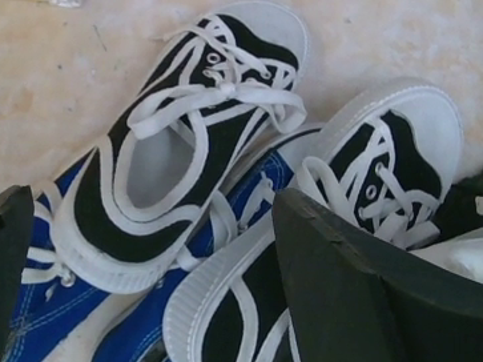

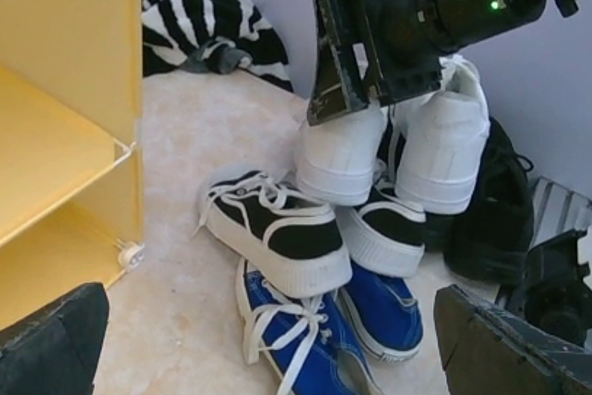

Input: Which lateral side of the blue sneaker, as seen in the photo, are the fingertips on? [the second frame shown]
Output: left
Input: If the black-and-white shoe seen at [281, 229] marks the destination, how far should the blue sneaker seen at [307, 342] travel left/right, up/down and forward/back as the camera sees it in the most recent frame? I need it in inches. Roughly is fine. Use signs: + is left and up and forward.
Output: (+1, +4, +0)
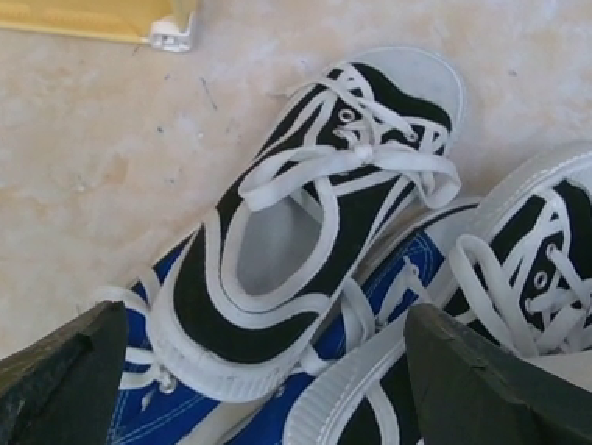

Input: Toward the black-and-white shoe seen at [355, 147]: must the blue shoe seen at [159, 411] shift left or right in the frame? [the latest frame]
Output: right
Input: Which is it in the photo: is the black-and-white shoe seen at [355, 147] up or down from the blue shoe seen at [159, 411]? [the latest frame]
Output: up
